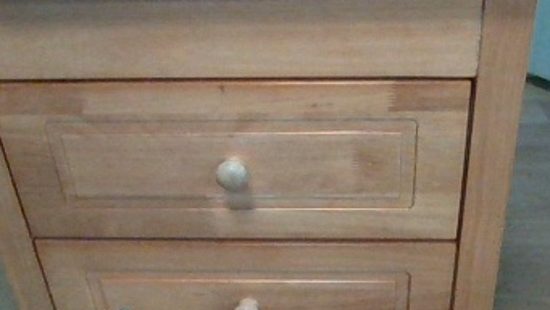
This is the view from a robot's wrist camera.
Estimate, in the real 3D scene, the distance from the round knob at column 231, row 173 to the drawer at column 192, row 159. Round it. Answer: Approximately 4 cm.
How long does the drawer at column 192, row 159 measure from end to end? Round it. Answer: Approximately 36 cm.
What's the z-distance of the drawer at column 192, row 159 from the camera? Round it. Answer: Approximately 51 cm.
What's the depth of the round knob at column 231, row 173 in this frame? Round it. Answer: Approximately 50 cm.
